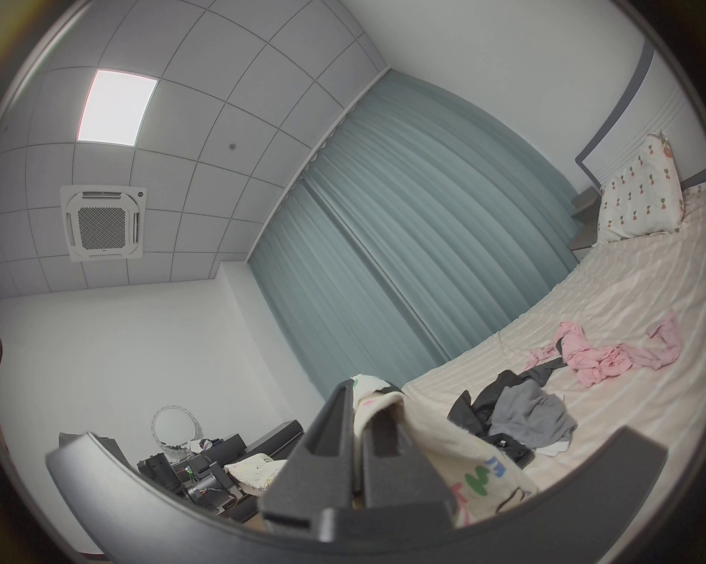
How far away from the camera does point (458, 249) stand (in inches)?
54.31

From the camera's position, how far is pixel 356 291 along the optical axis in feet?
6.136

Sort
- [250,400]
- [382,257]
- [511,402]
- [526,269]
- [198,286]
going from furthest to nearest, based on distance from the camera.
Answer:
[198,286]
[250,400]
[382,257]
[526,269]
[511,402]

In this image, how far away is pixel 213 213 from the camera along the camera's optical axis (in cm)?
185.5

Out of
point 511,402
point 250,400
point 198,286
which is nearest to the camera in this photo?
point 511,402

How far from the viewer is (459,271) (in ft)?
4.549

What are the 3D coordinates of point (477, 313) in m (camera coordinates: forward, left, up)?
(1.330, -0.964, -0.243)

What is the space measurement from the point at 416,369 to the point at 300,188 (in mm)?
2356

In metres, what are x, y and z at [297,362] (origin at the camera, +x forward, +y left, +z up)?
(2.355, 0.718, -1.052)

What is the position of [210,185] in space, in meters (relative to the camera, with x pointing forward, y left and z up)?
(1.580, 1.471, 0.996)

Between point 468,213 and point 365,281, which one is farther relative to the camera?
point 365,281

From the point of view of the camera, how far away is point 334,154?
189.4 centimetres

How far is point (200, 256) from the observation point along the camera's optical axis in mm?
2198

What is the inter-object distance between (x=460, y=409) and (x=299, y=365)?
2261 millimetres

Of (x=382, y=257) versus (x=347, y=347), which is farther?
(x=347, y=347)

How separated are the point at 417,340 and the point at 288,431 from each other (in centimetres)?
167.2

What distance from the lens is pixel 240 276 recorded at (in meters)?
2.614

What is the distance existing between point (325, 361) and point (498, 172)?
2.497 metres

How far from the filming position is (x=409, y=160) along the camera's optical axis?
150.1 cm

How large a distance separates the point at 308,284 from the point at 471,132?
86.67 inches

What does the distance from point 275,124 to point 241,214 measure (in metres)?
1.154

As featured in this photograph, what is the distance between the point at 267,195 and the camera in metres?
2.164
